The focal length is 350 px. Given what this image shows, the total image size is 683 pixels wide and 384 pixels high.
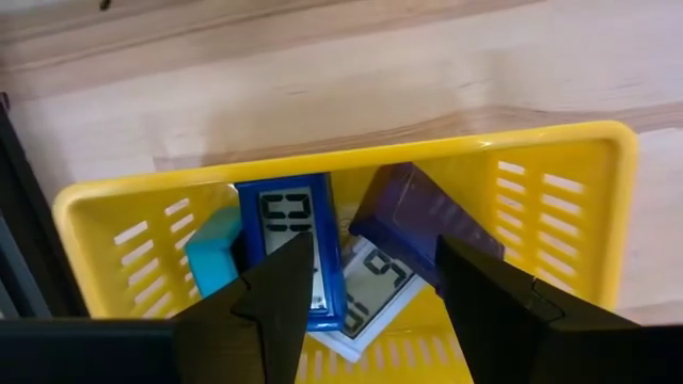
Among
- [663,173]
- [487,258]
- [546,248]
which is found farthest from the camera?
[663,173]

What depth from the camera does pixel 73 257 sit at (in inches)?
3.65

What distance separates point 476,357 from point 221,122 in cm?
11.9

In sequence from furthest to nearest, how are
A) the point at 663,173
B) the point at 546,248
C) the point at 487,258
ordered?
1. the point at 663,173
2. the point at 546,248
3. the point at 487,258

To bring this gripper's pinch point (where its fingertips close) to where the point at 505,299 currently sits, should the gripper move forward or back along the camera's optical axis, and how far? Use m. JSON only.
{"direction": "back", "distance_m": 0.040}

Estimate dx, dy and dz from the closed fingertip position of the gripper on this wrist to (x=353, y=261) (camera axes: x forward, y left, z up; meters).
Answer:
(0.030, 0.006, -0.008)

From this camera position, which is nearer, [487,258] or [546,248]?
[487,258]

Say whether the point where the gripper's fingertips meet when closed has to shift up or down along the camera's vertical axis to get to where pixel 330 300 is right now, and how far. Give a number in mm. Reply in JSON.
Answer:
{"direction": "down", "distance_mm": 20}

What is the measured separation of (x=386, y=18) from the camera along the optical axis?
0.13 m

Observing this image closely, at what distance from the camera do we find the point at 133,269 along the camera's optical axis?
4.33 inches

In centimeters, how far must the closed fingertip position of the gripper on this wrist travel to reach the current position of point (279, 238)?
3.7

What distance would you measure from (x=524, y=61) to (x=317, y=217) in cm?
10.0

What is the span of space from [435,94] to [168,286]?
0.409ft

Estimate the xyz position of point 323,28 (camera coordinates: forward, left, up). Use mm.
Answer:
(129, 8, 62)

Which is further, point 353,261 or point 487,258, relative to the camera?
point 353,261

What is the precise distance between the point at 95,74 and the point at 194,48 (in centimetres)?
4.0

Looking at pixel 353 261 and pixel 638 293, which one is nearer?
pixel 353 261

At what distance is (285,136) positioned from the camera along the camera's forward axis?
14.0cm

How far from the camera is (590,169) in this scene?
0.320 ft

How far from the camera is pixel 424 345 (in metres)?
0.16

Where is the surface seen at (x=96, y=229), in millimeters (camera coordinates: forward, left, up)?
(97, 70, -10)

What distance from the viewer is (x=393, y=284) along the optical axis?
14.3 centimetres

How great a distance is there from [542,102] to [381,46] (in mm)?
69

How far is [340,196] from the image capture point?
147 millimetres

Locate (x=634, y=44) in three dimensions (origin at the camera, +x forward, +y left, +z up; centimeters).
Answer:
(13.3, -11.3, 5.9)

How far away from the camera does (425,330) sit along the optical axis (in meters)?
0.17

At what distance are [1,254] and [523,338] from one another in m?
0.18
